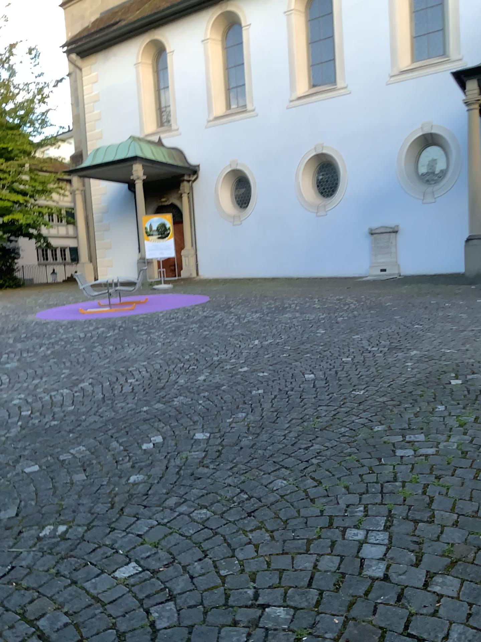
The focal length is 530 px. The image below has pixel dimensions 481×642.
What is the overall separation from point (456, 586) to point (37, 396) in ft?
13.0

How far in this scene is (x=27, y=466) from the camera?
3.23m

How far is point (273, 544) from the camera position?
2.14m

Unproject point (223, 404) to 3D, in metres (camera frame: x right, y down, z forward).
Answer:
(-0.13, 0.70, 4.17)

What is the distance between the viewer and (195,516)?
8.02ft

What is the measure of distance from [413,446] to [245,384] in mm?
1987

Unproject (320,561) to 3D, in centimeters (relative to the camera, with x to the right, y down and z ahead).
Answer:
(30, 92, 199)

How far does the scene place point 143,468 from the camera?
10.0ft

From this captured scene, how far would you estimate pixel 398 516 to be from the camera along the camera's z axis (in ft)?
7.32

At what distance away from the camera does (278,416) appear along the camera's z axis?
3.74 meters

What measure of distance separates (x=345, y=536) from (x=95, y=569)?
1.01 m

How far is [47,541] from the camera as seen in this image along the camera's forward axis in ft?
7.74

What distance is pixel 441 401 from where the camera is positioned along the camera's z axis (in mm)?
3602

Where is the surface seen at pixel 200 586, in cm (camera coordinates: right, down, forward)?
(-14, 99, 194)

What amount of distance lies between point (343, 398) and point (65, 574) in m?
2.39

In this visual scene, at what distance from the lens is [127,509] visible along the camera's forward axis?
2.59m

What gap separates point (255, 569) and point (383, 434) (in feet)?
4.72
